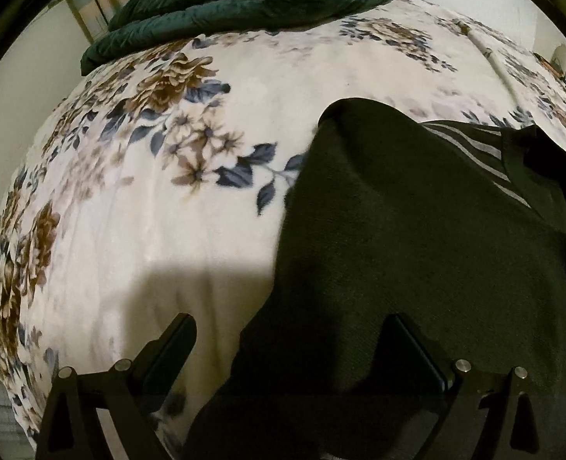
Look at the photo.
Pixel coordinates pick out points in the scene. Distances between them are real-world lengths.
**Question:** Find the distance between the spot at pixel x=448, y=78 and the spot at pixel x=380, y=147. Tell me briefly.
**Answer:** Roughly 0.209 m in a straight line.

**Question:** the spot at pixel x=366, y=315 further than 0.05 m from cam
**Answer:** Yes

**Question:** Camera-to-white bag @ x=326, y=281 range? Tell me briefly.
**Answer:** There isn't a white bag in this view.

